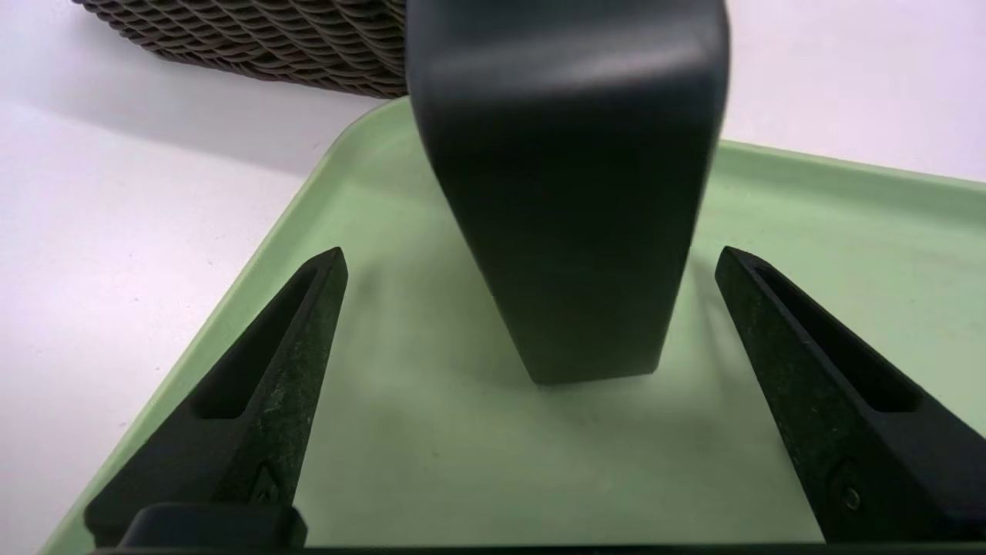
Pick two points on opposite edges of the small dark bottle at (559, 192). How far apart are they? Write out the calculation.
True size ≈ 3.3 cm
Edges: (444, 192), (702, 192)
Size in pixels = 702 − 444 = 258 px
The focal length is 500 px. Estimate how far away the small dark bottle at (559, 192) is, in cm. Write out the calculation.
Distance = focal length × true size ÷ size in pixels = 500 × 3.3 ÷ 258 = 6.4 cm
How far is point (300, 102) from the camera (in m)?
0.226
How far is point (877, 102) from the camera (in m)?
0.168
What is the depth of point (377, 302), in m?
0.164
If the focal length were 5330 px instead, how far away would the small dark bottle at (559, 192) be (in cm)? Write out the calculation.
Distance = focal length × true size ÷ size in pixels = 5330 × 3.3 ÷ 258 = 68.2 cm
